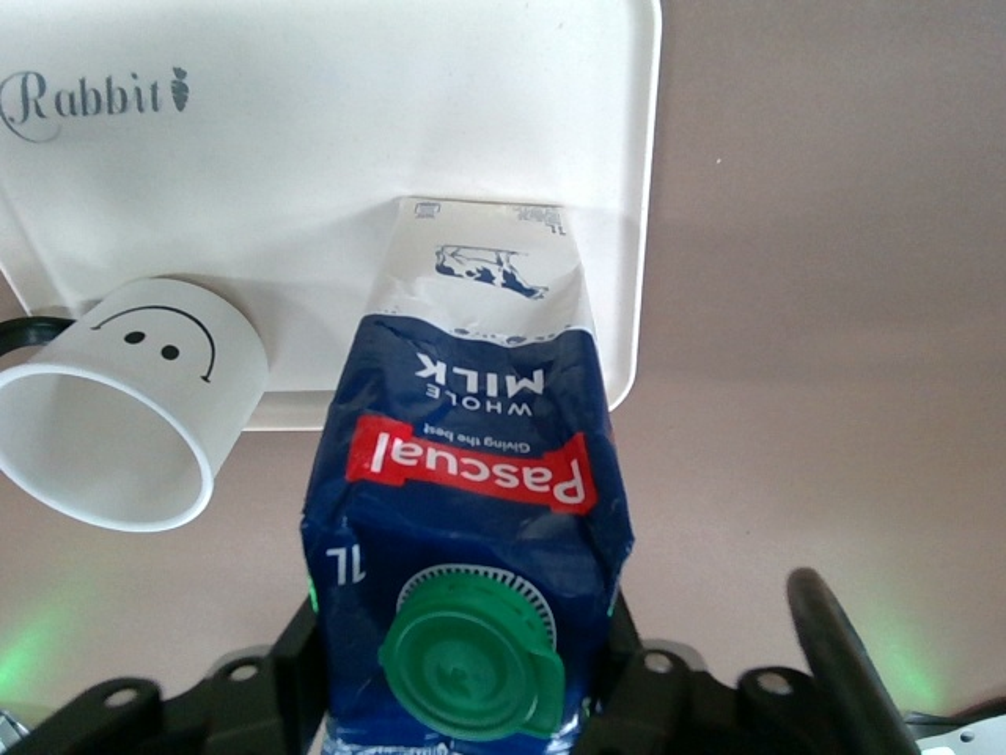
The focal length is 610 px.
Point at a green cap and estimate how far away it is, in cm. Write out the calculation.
Location: (469, 661)
Opposite edges: (379, 656), (558, 656)
Span in pixels = 558 - 379 = 179 px
Real span ≈ 3.2 cm
Depth = focal length · real span / span in pixels = 610 · 3.2 / 179 = 10.9 cm
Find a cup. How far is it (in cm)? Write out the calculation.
Location: (123, 417)
Opposite edges: (66, 514), (182, 281)
Span in pixels = √((182 - 66)² + (514 - 281)²) = 260 px
Real span ≈ 11.8 cm
Depth = focal length · real span / span in pixels = 610 · 11.8 / 260 = 27.7 cm
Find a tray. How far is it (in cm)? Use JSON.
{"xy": [231, 148], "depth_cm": 26.3}
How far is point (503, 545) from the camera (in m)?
0.108
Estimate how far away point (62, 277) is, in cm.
30.2
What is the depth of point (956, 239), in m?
0.273
